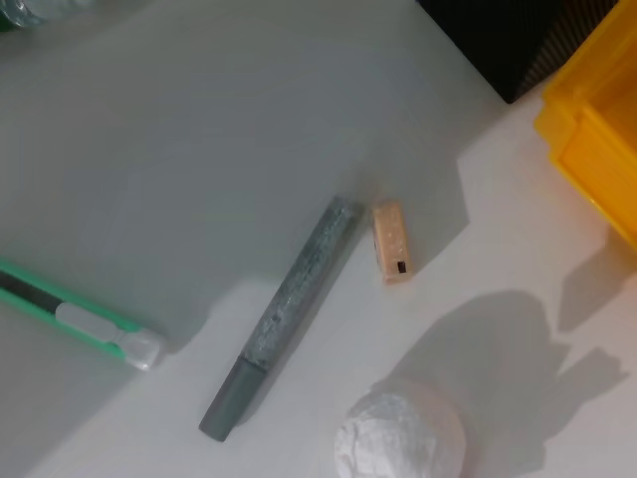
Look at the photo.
[INFO] the point at (539, 216) distance from viewpoint: 27 centimetres
[INFO] proximity winner the point at (428, 41) vs the point at (564, 19): The point at (564, 19)
[INFO] range the point at (564, 19) to the point at (428, 41): 7 centimetres
[INFO] depth at the point at (513, 304): 26 centimetres
[INFO] the point at (181, 78) depth from viewpoint: 29 centimetres
